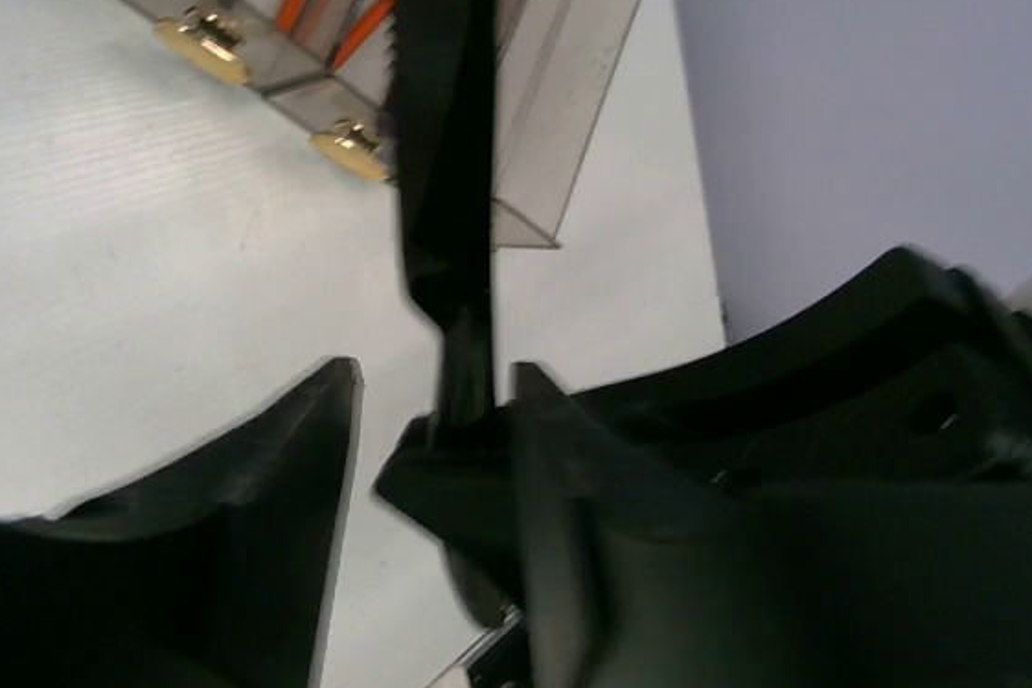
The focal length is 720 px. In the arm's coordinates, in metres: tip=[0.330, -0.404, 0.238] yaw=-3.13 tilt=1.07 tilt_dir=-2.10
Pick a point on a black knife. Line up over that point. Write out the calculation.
Black knife: at (440, 80)
Spot straight below the gripper: (108, 320)
Error right in the picture ≈ -0.026 m (measured in the arm's xy plane; from this camera angle, the point appears right of the landing spot)
Error up in the picture ≈ 0.049 m
Picture right, in the arm's axes = (cos(yaw), sin(yaw)) = (cos(-3.13), sin(-3.13)) = (-1.000, -0.012)
Picture up, in the arm's axes = (-sin(yaw), cos(yaw)) = (0.012, -1.000)
Move = error right × picture right + error up × picture up = -0.026 × (-1.000, -0.012) + 0.049 × (0.012, -1.000) = (0.027, -0.049) m
Goal = tip + move = (0.330, -0.404) + (0.027, -0.049) = (0.357, -0.453) m
Distance to move = √(0.027² + (-0.049)²) = 0.056 m
Lined up before moving (within 0.02 m)? 0.056 ≥ 0.02, so no
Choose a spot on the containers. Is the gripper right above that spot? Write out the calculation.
Containers: at (587, 6)
Spot straight below the gripper: (108, 320)
Error right in the picture ≈ 0.278 m
Error up in the picture ≈ 0.190 m
Picture right, in the arm's axes = (cos(yaw), sin(yaw)) = (cos(-3.13), sin(-3.13)) = (-1.000, -0.012)
Picture up, in the arm's axes = (-sin(yaw), cos(yaw)) = (0.012, -1.000)
Move = error right × picture right + error up × picture up = 0.278 × (-1.000, -0.012) + 0.190 × (0.012, -1.000) = (-0.276, -0.193) m
Goal = tip + move = (0.330, -0.404) + (-0.276, -0.193) = (0.054, -0.597) m
Distance to move = √((-0.276)² + (-0.193)²) = 0.337 m
Lined up (within 0.02 m)? 0.337 ≥ 0.02, so no
